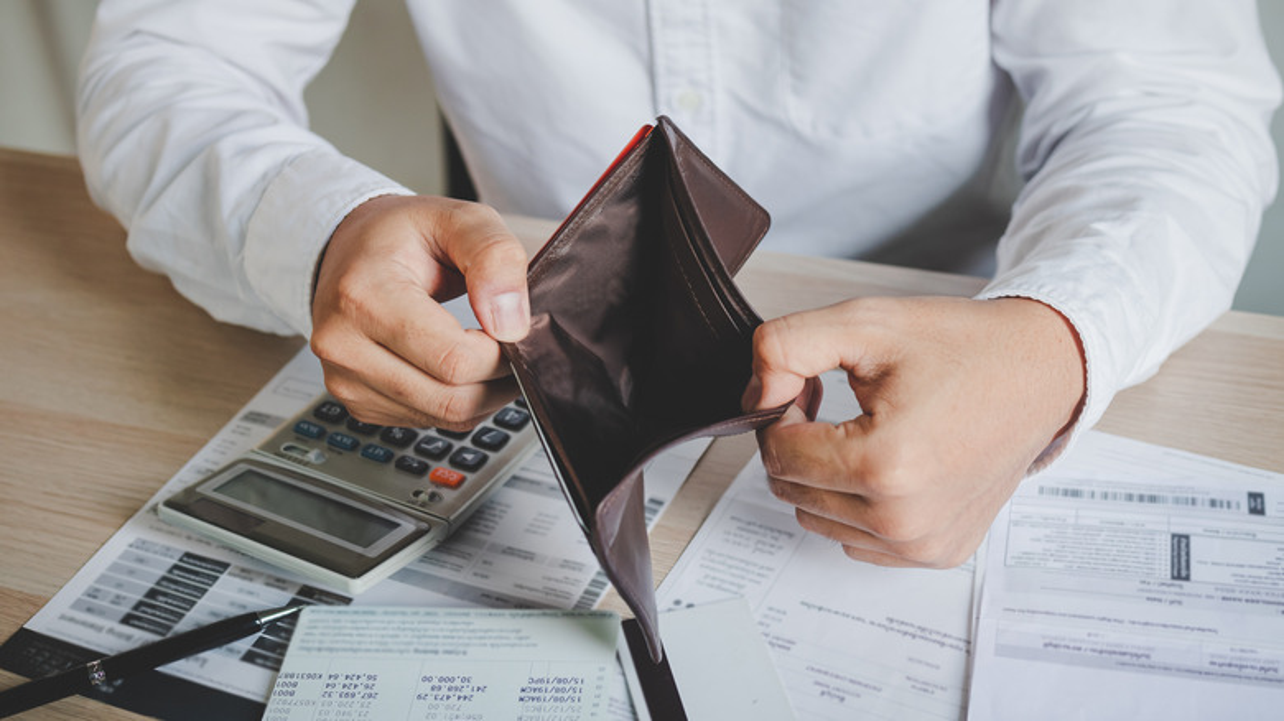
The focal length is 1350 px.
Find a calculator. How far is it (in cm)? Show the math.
Position in the image: (354, 493)
Endpoints: (160, 516), (539, 443)
Size in the image = √((539 - 160)² + (516 - 443)²) = 386 px
Real size ≈ 15.2 cm
Distance = focal length × real size / size in the image = 1350 × 15.2 / 386 = 53.2 cm
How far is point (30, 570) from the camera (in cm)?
51.4
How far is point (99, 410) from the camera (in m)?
0.595
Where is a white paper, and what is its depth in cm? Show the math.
Position in the image: (234, 581)
Endpoints: (27, 626), (659, 512)
Size in the image = √((659 - 27)² + (626 - 512)²) = 642 px
Real size ≈ 24.2 cm
Distance = focal length × real size / size in the image = 1350 × 24.2 / 642 = 50.9 cm
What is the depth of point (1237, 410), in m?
0.568
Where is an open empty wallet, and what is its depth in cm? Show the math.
Position in the image: (637, 339)
Endpoints: (652, 655), (672, 122)
Size in the image = √((672 - 652)² + (655 - 122)²) = 533 px
Real size ≈ 18.8 cm
Distance = focal length × real size / size in the image = 1350 × 18.8 / 533 = 47.6 cm
